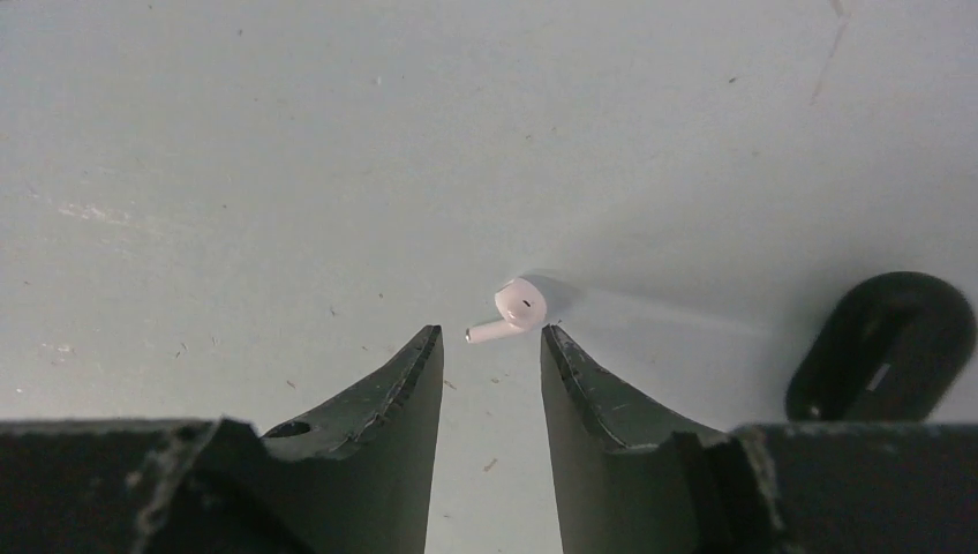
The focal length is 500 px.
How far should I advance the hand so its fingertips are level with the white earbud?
About 23 mm.
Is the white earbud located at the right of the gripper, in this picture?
Yes.
